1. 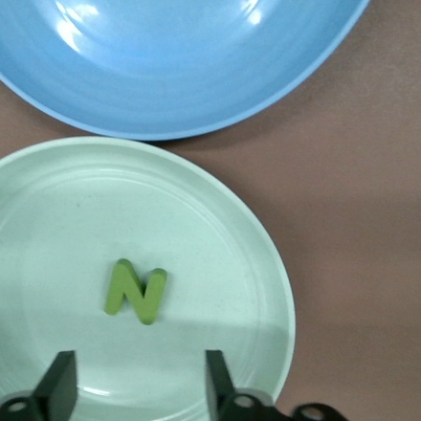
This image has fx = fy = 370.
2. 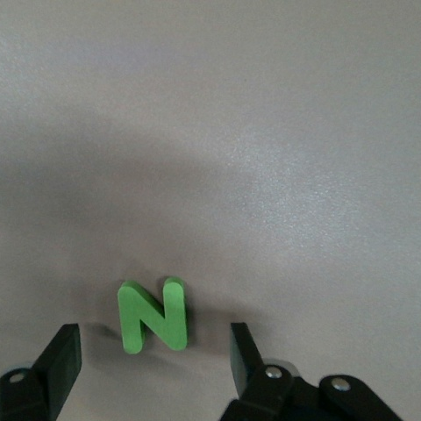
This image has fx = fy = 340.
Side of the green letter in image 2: left.
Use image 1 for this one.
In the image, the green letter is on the left.
